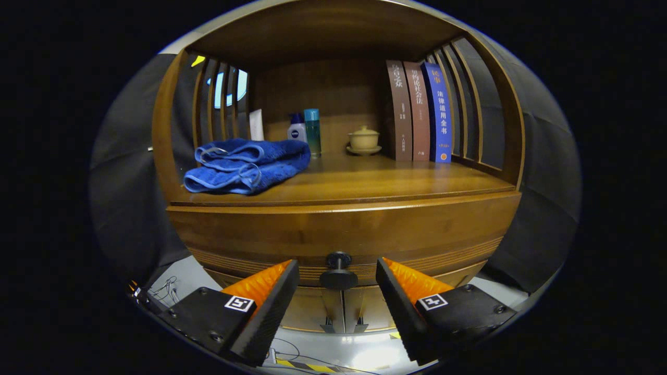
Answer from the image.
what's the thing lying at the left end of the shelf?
It's a folded blue towel.
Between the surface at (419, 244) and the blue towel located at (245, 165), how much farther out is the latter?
4.6 centimeters more distance.
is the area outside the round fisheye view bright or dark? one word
Dark
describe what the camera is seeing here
A fisheye view of a wooden cabinet with assorted items on its open shelf and a gripper's two orange-and-black fingers in the foreground.
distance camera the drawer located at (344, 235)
That's 15.5 centimeters.
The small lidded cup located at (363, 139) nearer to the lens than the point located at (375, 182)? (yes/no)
no
